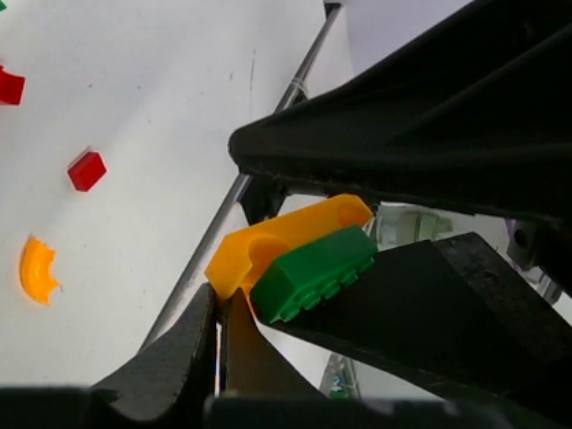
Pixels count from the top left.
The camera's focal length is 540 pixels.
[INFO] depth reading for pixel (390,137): 11.2 cm
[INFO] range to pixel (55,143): 32.7 cm
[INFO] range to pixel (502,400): 12.8 cm
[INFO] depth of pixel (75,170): 33.8 cm
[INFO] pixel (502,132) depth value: 11.1 cm
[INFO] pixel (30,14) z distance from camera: 29.9 cm
